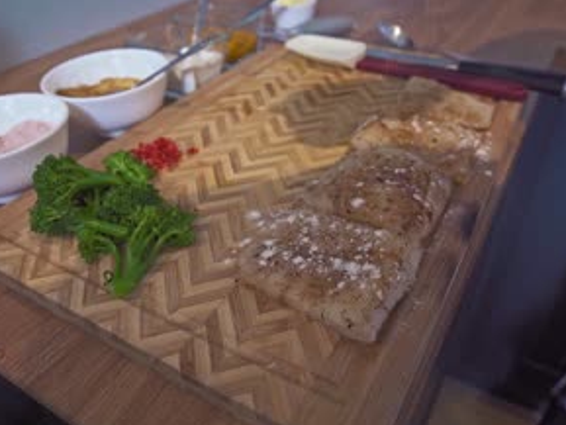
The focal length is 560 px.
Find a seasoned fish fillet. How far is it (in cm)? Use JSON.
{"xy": [328, 267], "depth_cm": 39.7}
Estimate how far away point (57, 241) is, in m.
0.425
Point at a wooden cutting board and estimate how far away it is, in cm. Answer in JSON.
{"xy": [200, 281], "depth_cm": 40.3}
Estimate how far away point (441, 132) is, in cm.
53.4
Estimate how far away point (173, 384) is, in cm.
34.6
